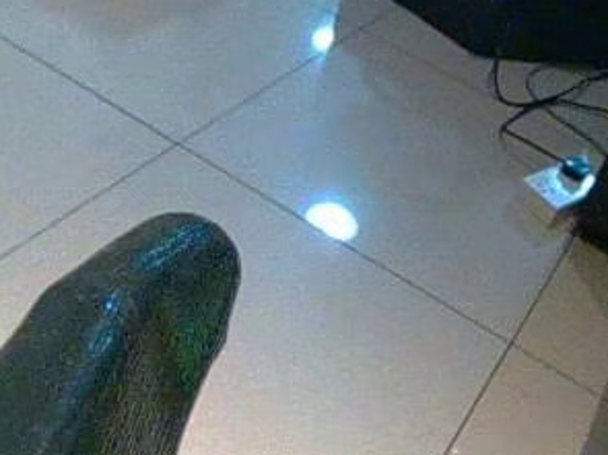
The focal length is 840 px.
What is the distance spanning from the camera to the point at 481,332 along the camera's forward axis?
1.002m

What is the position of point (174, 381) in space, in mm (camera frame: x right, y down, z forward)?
(-13, 16, 87)

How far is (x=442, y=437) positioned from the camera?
2.929 ft

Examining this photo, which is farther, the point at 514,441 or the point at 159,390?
the point at 514,441

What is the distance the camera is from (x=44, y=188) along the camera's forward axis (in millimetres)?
1016

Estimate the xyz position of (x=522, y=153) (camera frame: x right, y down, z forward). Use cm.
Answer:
(33.9, -11.5, 127.0)

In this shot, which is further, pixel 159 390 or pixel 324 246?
pixel 324 246

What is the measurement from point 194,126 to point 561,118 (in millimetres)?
618

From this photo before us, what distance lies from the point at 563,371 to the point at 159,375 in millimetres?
974

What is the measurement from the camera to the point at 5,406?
0.066 m

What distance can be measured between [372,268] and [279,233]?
123 mm

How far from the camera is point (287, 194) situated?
1097mm

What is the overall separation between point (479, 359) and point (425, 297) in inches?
3.99

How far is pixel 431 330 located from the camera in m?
0.989

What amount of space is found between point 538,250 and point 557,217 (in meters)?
0.077

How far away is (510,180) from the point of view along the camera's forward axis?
121.9 cm

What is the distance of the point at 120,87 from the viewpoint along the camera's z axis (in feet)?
3.865

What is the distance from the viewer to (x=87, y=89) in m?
1.159

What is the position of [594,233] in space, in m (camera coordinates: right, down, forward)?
(0.414, 0.009, 1.163)
